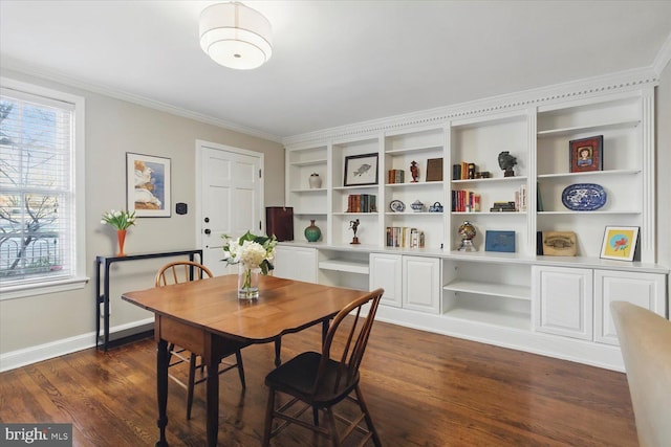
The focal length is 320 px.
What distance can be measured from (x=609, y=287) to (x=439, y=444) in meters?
1.95

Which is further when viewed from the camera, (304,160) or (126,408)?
(304,160)

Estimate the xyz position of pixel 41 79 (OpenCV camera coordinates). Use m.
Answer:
(-2.47, -1.21, 2.72)

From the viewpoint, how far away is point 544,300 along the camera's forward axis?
2861 mm

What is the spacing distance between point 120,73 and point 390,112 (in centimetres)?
270

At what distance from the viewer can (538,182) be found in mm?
3316

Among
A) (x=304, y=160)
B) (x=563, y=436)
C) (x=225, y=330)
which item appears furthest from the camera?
(x=304, y=160)

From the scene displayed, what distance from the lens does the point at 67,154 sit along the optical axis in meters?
2.91

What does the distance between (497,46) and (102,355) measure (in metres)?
4.03

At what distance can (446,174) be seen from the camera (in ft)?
12.0

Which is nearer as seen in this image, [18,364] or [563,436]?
[563,436]

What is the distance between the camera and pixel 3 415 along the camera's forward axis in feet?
6.33

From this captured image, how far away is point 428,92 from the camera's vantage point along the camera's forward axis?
10.5ft

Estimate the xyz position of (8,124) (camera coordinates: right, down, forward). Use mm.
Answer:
(-2634, -803, 2615)

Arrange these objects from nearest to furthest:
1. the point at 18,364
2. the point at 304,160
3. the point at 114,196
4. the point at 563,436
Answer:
the point at 563,436 → the point at 18,364 → the point at 114,196 → the point at 304,160

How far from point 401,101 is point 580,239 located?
226cm

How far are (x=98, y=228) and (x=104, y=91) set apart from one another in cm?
129

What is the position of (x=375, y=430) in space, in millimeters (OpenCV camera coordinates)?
(209, 1075, 1679)

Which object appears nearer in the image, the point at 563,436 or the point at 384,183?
the point at 563,436

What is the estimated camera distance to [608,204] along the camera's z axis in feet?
9.98

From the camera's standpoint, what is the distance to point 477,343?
10.2 ft

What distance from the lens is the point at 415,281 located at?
3.53 metres

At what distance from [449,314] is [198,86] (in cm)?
335
